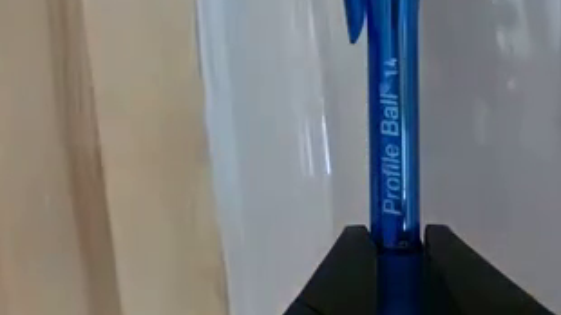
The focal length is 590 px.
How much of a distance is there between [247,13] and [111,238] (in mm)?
75

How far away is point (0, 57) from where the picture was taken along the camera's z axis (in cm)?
18.3

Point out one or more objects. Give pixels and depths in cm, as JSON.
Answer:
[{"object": "thin blue pen", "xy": [391, 42], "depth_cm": 8.8}]

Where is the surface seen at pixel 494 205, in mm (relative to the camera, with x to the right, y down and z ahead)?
(49, 11, 130)

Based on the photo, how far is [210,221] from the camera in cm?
16.1

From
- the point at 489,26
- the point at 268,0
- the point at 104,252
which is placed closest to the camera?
the point at 489,26

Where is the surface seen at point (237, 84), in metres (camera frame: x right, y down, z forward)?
(-0.010, -0.019, 0.154)

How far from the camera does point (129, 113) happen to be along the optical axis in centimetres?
16.8

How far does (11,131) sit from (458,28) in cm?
13.4

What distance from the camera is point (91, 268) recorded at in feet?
0.585

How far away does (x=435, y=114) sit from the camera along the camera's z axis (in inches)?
5.23

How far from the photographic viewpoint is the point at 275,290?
6.17 inches

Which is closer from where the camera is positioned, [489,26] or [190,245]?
[489,26]

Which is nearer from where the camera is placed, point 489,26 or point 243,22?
point 489,26

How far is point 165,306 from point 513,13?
12.0 centimetres

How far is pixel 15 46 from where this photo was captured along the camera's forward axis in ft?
0.592

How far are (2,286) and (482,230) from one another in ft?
0.486

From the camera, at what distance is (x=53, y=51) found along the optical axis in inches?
6.91
